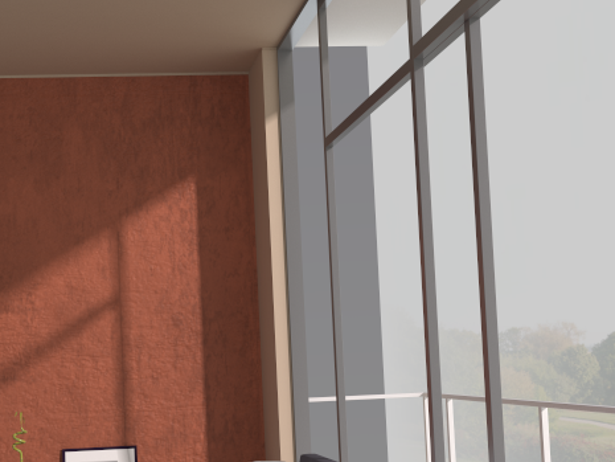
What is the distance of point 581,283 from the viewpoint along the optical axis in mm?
23151

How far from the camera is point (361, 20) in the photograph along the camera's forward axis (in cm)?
658

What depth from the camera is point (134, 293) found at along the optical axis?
23.8 feet

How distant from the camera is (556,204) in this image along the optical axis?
23.5 meters

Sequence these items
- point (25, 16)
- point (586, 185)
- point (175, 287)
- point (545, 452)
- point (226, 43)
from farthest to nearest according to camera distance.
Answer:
point (586, 185) > point (175, 287) > point (226, 43) > point (25, 16) > point (545, 452)

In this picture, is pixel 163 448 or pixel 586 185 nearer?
pixel 163 448

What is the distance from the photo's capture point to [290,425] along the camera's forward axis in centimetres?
678

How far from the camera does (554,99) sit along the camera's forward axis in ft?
77.7

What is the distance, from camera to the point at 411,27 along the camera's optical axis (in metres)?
4.31

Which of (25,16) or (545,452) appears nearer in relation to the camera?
(545,452)

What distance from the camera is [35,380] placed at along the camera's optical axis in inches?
279

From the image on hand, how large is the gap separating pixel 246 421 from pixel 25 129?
2.29m

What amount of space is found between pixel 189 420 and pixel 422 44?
3.74m

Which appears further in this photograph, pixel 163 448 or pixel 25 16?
pixel 163 448

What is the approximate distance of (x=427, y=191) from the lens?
4249 mm

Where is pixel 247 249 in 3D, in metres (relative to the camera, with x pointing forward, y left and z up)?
(7.43, 0.38, -0.12)

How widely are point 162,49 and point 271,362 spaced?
1954 millimetres

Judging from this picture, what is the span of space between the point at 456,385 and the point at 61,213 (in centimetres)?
1787

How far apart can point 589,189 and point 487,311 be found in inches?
792

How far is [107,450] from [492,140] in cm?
1810

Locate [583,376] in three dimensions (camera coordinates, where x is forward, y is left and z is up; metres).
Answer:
(22.99, -5.31, -2.82)

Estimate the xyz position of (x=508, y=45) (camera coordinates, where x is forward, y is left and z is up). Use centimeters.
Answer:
(2422, -402, 371)

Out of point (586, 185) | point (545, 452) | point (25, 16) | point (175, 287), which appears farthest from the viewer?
point (586, 185)
